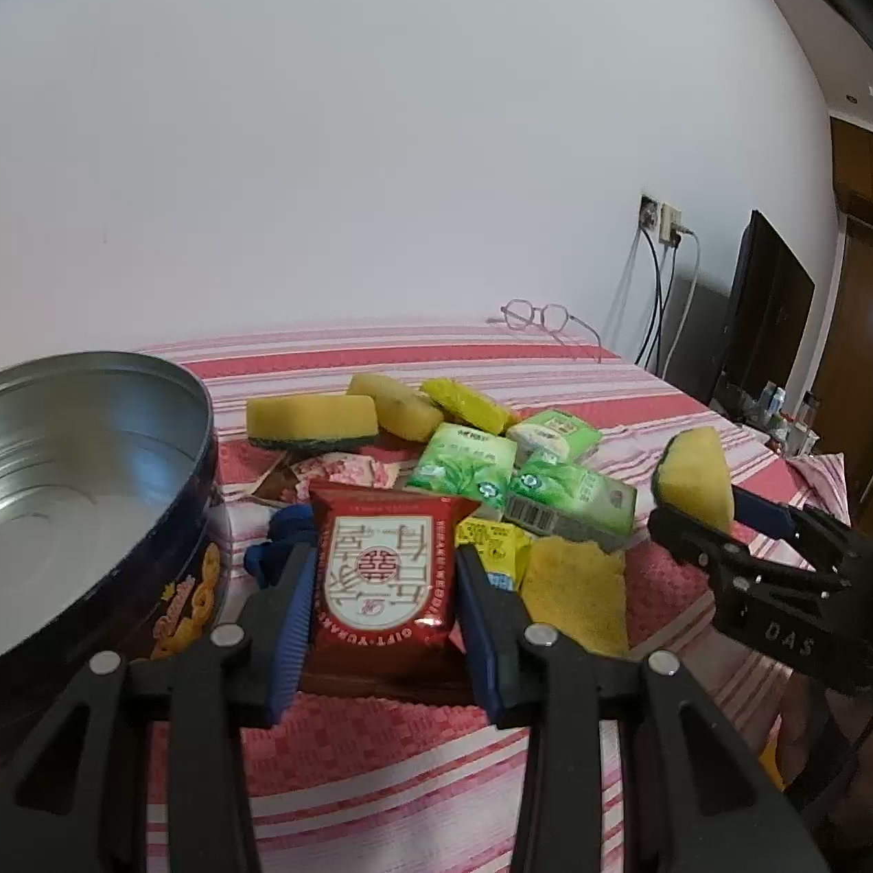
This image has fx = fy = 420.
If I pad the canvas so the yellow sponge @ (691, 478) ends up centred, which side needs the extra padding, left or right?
Right.
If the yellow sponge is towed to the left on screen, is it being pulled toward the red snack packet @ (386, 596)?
Yes.
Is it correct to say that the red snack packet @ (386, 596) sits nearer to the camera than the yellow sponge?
Yes.
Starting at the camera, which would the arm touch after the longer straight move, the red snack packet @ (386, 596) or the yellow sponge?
The yellow sponge.
